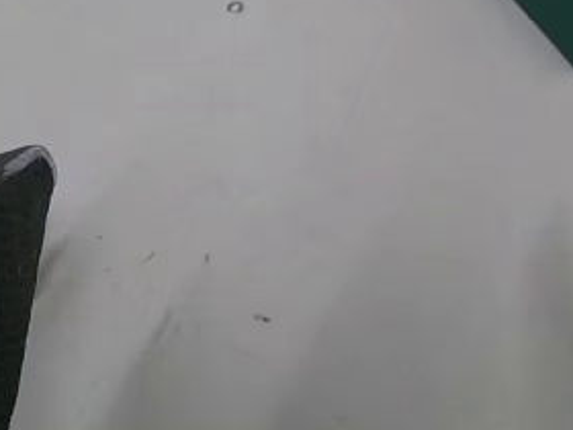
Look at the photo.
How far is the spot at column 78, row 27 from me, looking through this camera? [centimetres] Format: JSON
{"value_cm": 15.8}
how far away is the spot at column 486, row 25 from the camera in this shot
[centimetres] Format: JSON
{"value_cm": 15.3}
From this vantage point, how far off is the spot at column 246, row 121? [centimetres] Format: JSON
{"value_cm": 14.2}
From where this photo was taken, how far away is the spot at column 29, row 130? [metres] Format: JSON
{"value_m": 0.143}
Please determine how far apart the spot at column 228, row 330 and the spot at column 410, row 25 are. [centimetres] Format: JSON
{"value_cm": 7.1}
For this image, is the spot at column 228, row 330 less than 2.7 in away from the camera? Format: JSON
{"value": false}
